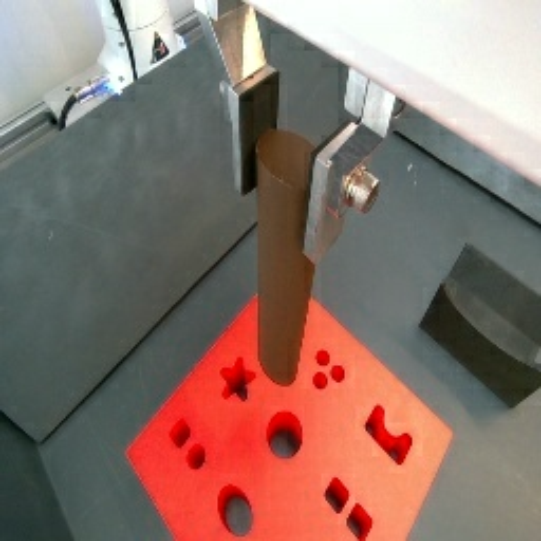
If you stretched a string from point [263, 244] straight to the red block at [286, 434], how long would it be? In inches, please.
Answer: Approximately 9.8 in.
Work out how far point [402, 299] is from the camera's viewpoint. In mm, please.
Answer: Approximately 449 mm.
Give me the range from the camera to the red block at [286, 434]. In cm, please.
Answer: Approximately 37.0 cm.
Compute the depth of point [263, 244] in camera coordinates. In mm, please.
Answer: Approximately 171 mm.
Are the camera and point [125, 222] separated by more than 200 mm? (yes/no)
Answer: Yes.
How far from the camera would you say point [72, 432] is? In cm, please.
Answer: Approximately 38.6 cm.
